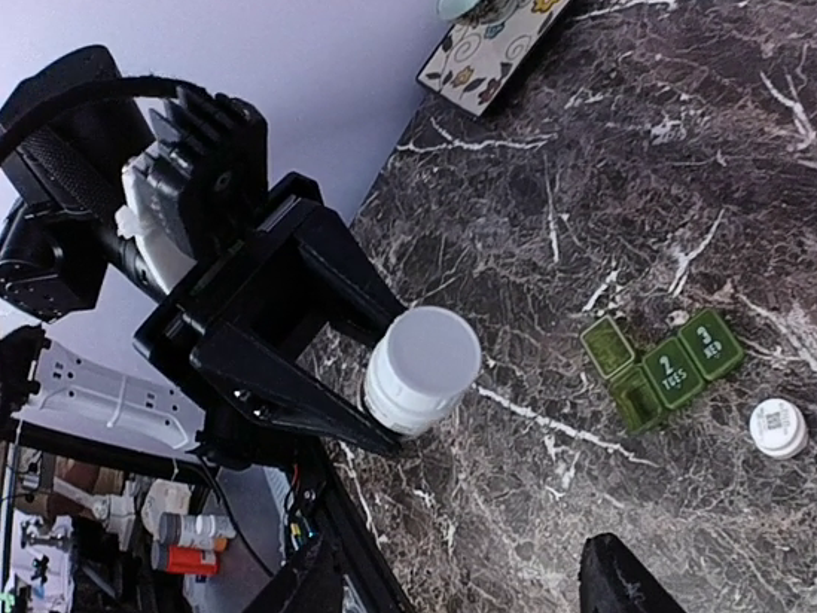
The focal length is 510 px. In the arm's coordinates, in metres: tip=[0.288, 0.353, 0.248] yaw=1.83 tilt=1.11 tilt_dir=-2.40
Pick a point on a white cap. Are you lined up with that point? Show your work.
White cap: pixel (779, 427)
Where the gripper would land if lowered vertically: (741, 524)
Error right in the picture ≈ 0.039 m
Error up in the picture ≈ 0.045 m
Picture right, in the arm's axes = (cos(yaw), sin(yaw)) = (cos(1.83), sin(1.83)) = (-0.256, 0.967)
Picture up, in the arm's axes = (-sin(yaw), cos(yaw)) = (-0.967, -0.256)
Move = error right × picture right + error up × picture up = 0.039 × (-0.256, 0.967) + 0.045 × (-0.967, -0.256) = (-0.053, 0.026) m
Target = tip + move = (0.288, 0.353) + (-0.053, 0.026) = (0.235, 0.379) m
Distance to move = √((-0.053)² + 0.026²) = 0.059 m
Lined up (within 0.02 m)? 0.059 ≥ 0.02, so no
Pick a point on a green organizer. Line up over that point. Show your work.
Green organizer: pixel (709, 344)
Where the gripper would land if lowered vertically: (741, 524)
Error right in the picture ≈ 0.003 m
Error up in the picture ≈ 0.107 m
Picture right, in the arm's axes = (cos(yaw), sin(yaw)) = (cos(1.83), sin(1.83)) = (-0.256, 0.967)
Picture up, in the arm's axes = (-sin(yaw), cos(yaw)) = (-0.967, -0.256)
Move = error right × picture right + error up × picture up = 0.003 × (-0.256, 0.967) + 0.107 × (-0.967, -0.256) = (-0.104, -0.024) m
Target = tip + move = (0.288, 0.353) + (-0.104, -0.024) = (0.184, 0.329) m
Distance to move = √((-0.104)² + (-0.024)²) = 0.107 m
Lined up to begin with (within 0.02 m)? 0.107 ≥ 0.02, so no
